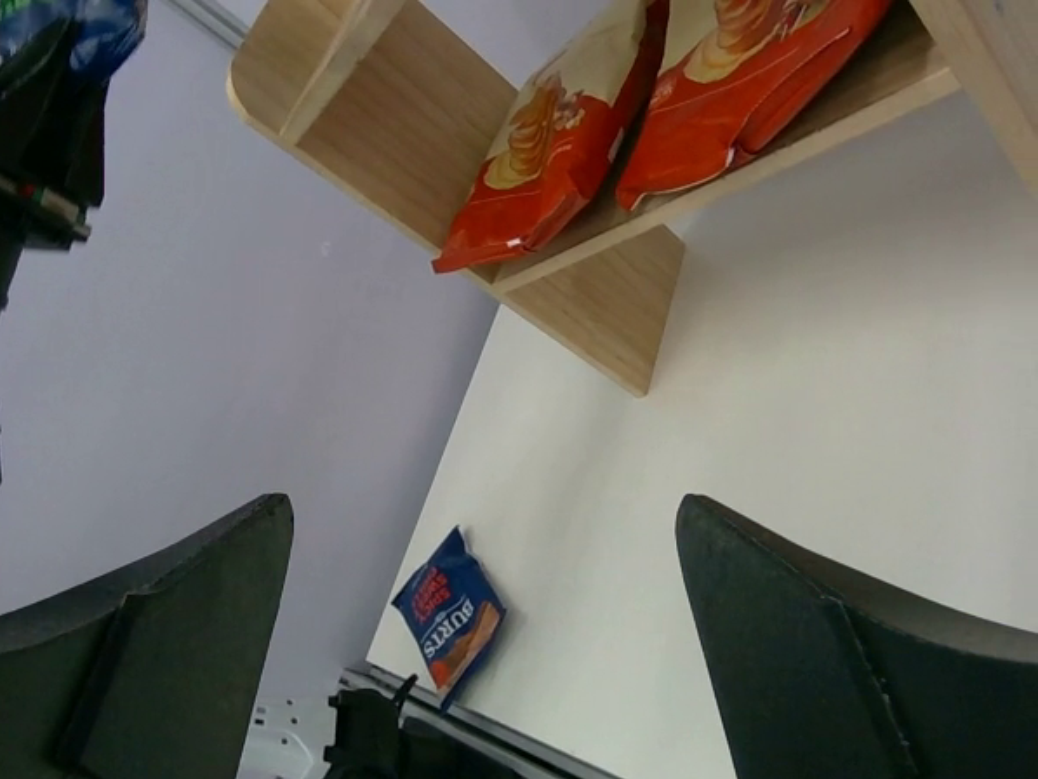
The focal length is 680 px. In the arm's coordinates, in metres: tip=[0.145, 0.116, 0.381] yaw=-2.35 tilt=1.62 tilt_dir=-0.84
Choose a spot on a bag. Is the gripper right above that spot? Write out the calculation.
Bag: at (548, 160)
Where the gripper would land: right of the image
Offset right in the image ~ -0.039 m
Offset up in the image ~ 0.377 m
Image right, in the arm's axes = (cos(yaw), sin(yaw)) = (cos(-2.35), sin(-2.35)) = (-0.703, -0.711)
Image up, in the arm's axes = (-sin(yaw), cos(yaw)) = (0.711, -0.703)
Move = offset right * image right + offset up * image up = -0.039 * (-0.703, -0.711) + 0.377 * (0.711, -0.703) = (0.295, -0.237) m
New position = tip + move = (0.145, 0.116) + (0.295, -0.237) = (0.440, -0.121) m
Distance to move = sqrt(0.295**2 + (-0.237)**2) = 0.378 m
Lined up (within 0.02 m)? 0.378 >= 0.02, so no
